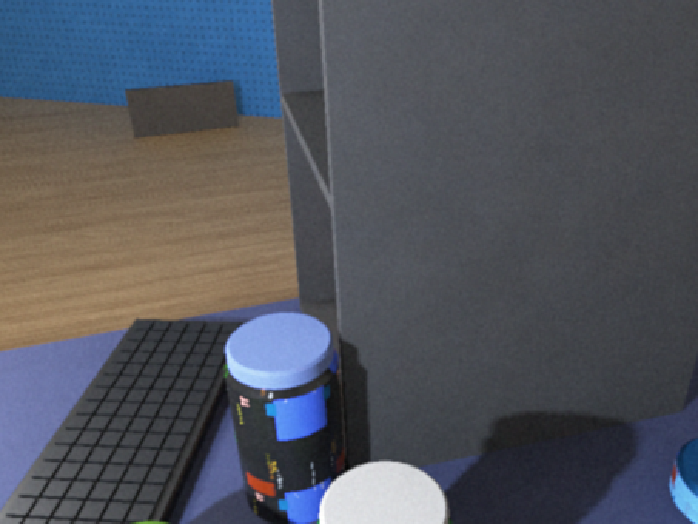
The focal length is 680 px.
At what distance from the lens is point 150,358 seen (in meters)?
0.70

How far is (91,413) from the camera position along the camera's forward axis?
0.63m

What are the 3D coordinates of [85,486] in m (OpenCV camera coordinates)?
(-0.209, 0.178, 0.551)

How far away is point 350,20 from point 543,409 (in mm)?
359

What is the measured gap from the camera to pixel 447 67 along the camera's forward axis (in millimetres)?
412

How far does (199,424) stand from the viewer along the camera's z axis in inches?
24.08

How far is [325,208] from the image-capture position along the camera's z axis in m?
0.74

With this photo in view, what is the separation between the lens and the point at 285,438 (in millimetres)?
475

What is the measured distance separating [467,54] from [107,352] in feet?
1.69

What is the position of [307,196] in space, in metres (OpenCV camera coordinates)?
(-0.043, -0.069, 0.725)

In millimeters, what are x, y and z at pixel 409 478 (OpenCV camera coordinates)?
(37, 132, 409)

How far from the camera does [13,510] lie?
0.53 meters

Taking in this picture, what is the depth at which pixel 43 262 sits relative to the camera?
2.23 meters

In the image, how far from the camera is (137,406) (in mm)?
634
